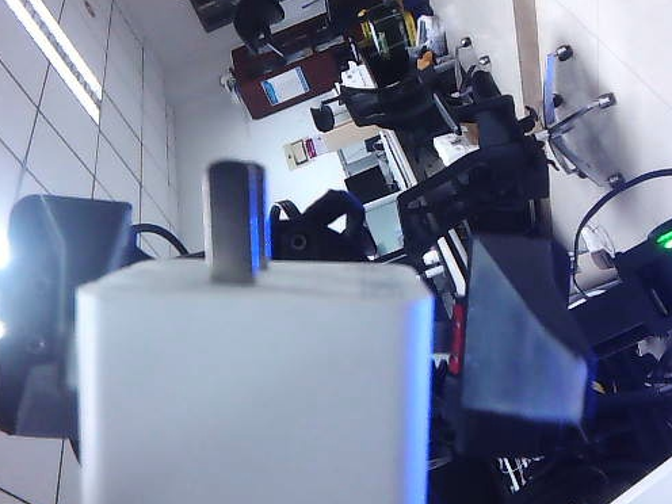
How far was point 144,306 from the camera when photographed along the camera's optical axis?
80 millimetres

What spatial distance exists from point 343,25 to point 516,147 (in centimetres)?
114.9

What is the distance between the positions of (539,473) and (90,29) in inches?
180.93

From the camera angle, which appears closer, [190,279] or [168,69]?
[190,279]

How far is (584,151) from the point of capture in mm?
2970

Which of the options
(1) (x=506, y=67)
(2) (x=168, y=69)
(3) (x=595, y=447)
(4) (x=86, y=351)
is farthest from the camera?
(2) (x=168, y=69)

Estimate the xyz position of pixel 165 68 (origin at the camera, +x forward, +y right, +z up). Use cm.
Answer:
(598.8, -165.4, 178.6)

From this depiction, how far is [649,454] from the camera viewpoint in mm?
2103

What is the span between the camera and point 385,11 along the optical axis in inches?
208.93

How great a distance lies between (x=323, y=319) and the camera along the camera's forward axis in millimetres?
80

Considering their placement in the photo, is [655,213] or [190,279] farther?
[655,213]

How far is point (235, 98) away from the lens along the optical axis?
18.923 feet

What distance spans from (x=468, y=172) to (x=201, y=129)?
3529 mm

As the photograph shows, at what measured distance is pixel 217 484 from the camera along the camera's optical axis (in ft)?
0.271

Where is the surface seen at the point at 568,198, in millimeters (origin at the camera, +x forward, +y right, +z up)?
(3311, 1235, 285)

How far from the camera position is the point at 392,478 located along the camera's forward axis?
0.082 m

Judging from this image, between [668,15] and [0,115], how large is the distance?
123.50 inches

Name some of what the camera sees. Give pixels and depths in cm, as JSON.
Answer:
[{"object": "metal prong", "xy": [236, 222], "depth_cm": 8.5}, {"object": "white charger", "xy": [251, 419], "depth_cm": 8.1}]
